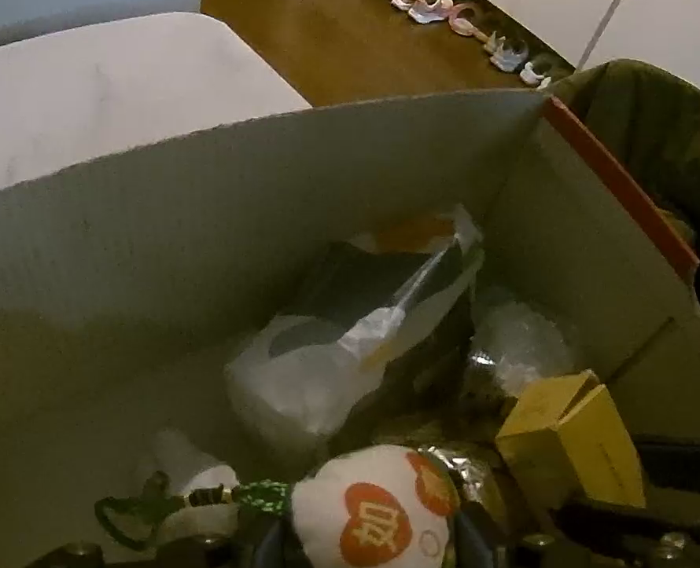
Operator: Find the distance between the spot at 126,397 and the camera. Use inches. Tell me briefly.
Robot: The spot at 126,397 lies at roughly 8.0 in from the camera.
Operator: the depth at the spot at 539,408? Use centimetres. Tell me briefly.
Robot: The spot at 539,408 lies at roughly 19.0 cm from the camera.
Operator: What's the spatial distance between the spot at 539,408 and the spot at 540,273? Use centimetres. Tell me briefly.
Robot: Measured in 3D, the distance from the spot at 539,408 to the spot at 540,273 is 8.9 cm.
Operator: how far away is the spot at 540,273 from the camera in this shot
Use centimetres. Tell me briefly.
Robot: The camera sees the spot at 540,273 at a depth of 26.1 cm.
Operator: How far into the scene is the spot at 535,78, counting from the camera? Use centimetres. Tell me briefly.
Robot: The camera is separated from the spot at 535,78 by 186.0 cm.
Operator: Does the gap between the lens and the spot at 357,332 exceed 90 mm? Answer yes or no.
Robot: yes
